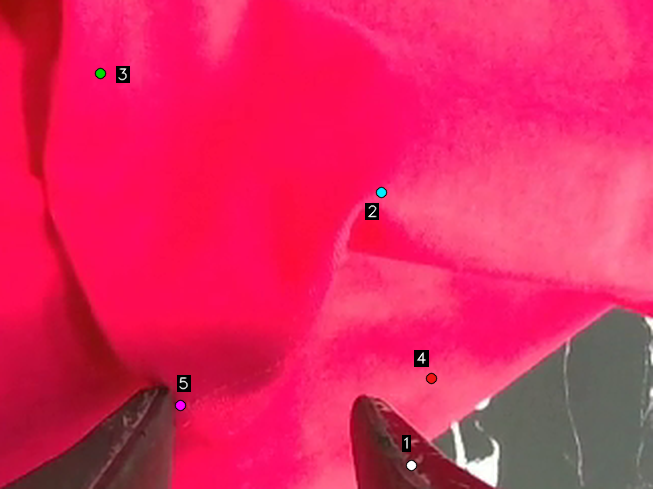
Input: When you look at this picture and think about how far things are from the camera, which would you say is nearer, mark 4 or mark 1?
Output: mark 1
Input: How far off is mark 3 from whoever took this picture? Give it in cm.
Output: 13.2
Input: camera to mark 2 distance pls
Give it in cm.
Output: 13.1
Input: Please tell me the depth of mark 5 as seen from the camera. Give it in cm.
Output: 14.9
